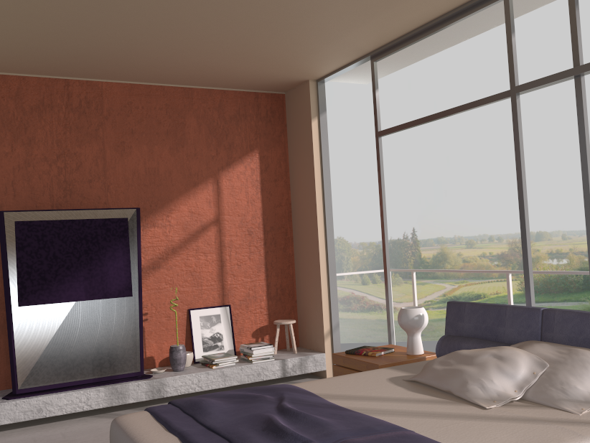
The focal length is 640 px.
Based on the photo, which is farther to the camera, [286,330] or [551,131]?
[551,131]

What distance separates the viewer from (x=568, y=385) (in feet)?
10.1

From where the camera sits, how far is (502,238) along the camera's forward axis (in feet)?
73.8

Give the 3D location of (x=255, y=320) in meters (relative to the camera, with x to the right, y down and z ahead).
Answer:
(-0.42, 1.08, 6.94)

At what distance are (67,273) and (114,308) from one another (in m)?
0.52

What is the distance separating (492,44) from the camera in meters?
22.7

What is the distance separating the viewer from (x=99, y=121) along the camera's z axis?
6.30 meters

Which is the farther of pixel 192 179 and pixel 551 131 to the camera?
pixel 551 131

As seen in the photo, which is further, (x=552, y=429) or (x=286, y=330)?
(x=286, y=330)

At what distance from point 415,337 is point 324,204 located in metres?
2.41

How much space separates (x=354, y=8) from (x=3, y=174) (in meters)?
3.51

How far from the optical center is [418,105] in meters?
23.2

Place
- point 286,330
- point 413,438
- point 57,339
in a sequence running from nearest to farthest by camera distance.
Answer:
point 413,438 < point 57,339 < point 286,330

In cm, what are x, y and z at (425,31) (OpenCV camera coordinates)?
(108, -158, 526)

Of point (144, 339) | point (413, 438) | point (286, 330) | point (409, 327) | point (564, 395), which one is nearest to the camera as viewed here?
point (413, 438)

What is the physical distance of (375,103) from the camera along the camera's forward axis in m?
5.92

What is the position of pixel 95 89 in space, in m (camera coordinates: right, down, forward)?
(-1.96, -1.30, 6.30)

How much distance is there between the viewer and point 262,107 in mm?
7127

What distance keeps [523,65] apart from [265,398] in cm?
2176

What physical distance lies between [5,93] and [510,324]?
15.9 ft

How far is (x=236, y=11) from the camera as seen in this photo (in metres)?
4.70

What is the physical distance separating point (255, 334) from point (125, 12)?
3676 millimetres

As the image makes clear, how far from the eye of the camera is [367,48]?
576 centimetres
